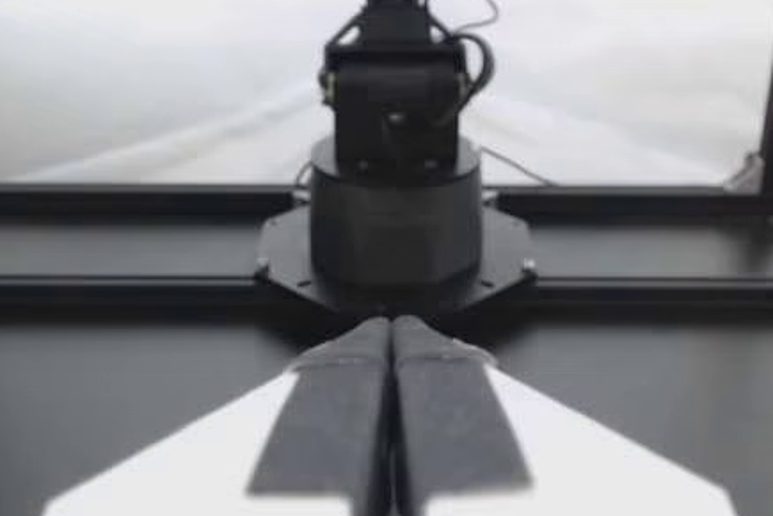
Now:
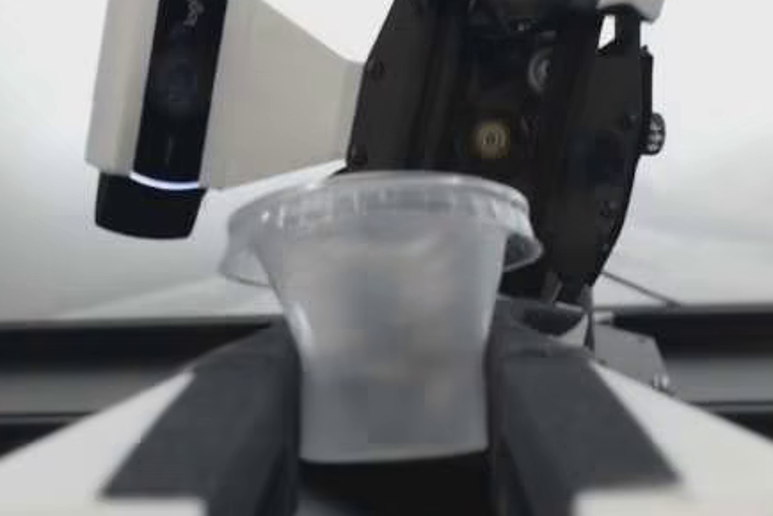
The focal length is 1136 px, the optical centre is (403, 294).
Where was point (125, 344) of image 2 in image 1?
[111, 205]
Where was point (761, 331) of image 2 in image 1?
[607, 211]
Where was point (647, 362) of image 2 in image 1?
[519, 244]
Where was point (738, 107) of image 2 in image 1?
[605, 19]
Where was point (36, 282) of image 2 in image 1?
[20, 141]
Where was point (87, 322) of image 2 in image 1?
[78, 186]
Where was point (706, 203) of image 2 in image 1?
[575, 93]
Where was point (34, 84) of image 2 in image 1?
out of view
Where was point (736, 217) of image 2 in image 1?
[598, 106]
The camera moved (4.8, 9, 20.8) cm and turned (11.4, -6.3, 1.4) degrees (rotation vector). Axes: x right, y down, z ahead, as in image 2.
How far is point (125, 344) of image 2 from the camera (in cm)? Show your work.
In image 1: (111, 205)
Lens distortion: small
With the camera's turn undone = (111, 205) rotated by (-11.4, 6.3, -1.4) degrees = (241, 437)
Shift in x = 241 − 125 = 116 px
Pixels from centre = 241 − 403 = -162 px
Depth = (focal length × move right − pixels from centre × move ahead) / shift = (1136 × 4.8 − (-162) × 20.8) / 116 = (5452.8 − (-3369.6)) / 116 = 8822.4 / 116 = 76.1 cm
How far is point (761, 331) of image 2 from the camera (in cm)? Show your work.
In image 1: (607, 211)
Lens distortion: small
With the camera's turn undone = (607, 211) rotated by (-11.4, 6.3, -1.4) degrees = (741, 432)
Shift in y = 432 − 331 = 101 px
Pixels from centre = 432 − 294 = 138 px
Depth = (focal length × move down − pixels from centre × move ahead) / shift = (1136 × 9 − 138 × 20.8) / 101 = (10224 − 2870.4) / 101 = 7353.6 / 101 = 72.8 cm
